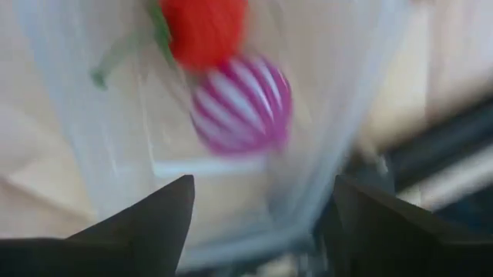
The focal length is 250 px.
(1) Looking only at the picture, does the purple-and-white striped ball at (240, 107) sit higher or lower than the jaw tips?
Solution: Higher
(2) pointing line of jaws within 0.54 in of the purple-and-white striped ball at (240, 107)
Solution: No
